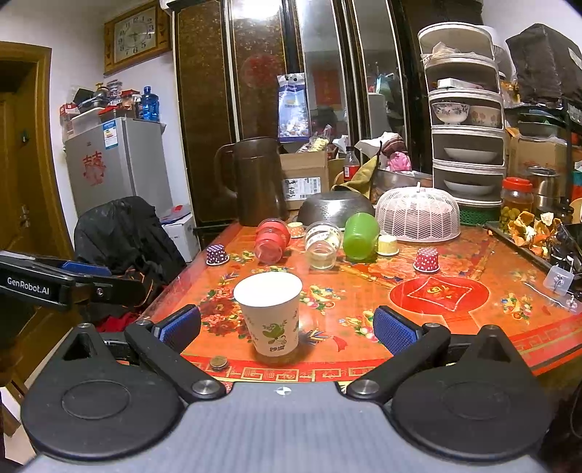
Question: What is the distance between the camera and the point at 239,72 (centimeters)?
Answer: Estimated at 118.4 cm.

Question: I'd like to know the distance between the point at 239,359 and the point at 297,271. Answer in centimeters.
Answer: Looks like 22.7 cm.

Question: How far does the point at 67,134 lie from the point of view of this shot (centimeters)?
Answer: About 121.7 cm.

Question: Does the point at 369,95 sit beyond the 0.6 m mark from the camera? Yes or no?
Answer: Yes.

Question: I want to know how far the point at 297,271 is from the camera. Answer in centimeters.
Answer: It's about 48.8 cm away.

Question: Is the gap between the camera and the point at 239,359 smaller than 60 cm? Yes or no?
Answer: Yes.

